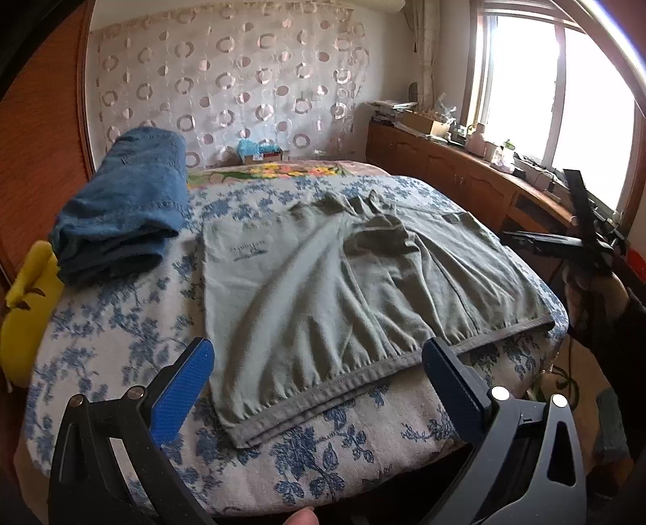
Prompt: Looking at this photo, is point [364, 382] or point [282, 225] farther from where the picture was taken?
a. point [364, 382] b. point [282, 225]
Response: b.

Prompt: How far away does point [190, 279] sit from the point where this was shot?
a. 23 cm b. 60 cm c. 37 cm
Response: a.

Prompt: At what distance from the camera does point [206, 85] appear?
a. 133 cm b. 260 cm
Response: a.

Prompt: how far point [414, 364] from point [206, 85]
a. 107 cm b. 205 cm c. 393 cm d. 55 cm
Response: b.

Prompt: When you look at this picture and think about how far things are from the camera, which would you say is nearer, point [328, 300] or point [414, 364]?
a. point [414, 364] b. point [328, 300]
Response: a.

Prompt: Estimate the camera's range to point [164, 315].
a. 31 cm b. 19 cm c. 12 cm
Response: b.

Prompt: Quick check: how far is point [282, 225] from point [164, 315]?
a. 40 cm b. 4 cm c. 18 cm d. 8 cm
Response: c.

